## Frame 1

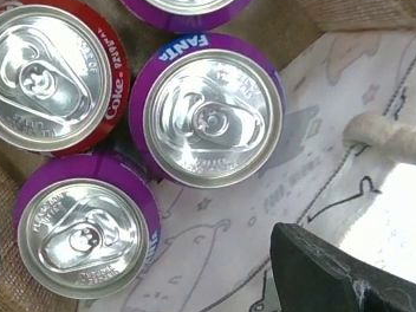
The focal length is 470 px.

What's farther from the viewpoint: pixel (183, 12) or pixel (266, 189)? Pixel (266, 189)
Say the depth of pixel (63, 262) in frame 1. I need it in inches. 7.3 in
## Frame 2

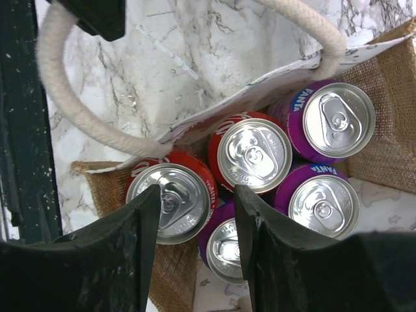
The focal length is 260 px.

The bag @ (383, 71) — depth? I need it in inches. 6.5 in
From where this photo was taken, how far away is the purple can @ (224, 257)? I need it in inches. 7.5 in
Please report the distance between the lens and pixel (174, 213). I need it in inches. 6.4 in
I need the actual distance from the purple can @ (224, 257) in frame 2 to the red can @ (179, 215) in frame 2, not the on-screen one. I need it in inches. 2.2 in
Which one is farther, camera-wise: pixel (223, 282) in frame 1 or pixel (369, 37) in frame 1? Pixel (369, 37) in frame 1
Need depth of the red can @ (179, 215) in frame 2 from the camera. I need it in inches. 6.4 in
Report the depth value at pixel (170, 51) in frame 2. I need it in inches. 11.3 in
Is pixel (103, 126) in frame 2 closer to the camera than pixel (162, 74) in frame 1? Yes
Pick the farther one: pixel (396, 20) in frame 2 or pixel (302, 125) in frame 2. Pixel (396, 20) in frame 2
